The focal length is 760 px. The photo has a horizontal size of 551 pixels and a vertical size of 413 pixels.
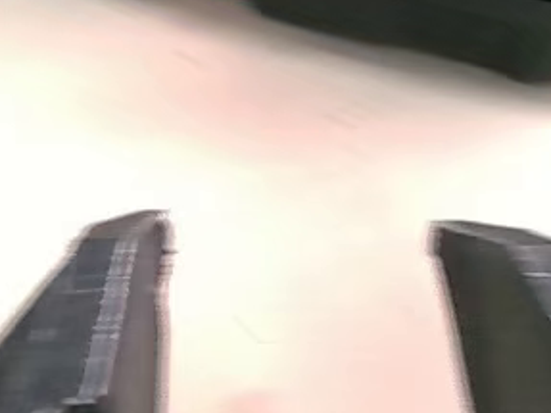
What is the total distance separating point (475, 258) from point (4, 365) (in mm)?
58

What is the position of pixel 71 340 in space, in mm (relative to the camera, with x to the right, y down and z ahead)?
(-18, 12, 68)

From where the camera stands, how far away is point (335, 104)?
18.5cm

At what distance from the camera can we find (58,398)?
2.46 inches

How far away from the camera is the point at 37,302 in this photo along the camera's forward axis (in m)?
0.073

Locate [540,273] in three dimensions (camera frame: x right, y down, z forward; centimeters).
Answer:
(2.7, 0.7, 7.8)

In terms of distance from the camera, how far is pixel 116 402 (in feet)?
0.213

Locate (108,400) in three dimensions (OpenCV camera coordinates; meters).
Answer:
(-0.014, 0.016, 0.063)

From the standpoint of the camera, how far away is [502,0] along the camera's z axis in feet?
0.581

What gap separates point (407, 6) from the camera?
0.600ft

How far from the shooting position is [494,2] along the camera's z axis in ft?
0.583

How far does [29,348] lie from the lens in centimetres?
6.8

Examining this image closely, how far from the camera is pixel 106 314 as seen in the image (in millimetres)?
71
